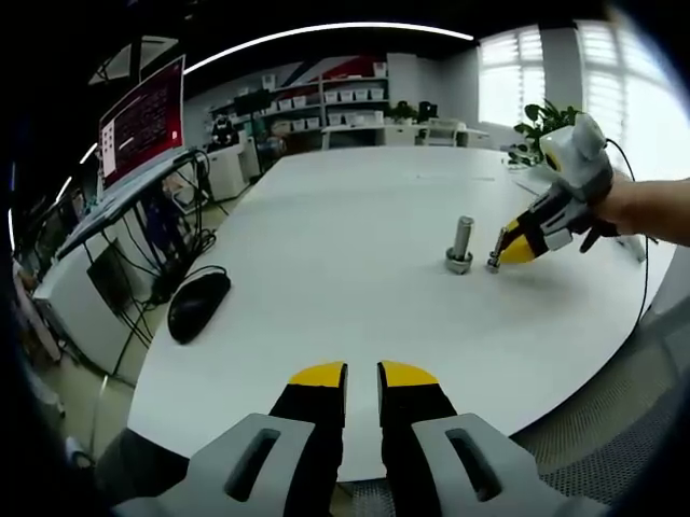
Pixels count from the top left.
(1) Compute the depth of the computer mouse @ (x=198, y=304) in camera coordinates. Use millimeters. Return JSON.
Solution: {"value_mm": 218}
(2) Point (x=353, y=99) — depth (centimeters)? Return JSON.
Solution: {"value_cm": 414.0}
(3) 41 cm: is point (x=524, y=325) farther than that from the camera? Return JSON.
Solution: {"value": false}
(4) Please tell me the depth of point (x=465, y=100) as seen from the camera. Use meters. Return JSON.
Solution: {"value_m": 3.413}
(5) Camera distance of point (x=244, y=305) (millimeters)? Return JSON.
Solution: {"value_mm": 245}
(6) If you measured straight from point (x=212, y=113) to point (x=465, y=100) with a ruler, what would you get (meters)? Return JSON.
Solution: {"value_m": 5.761}
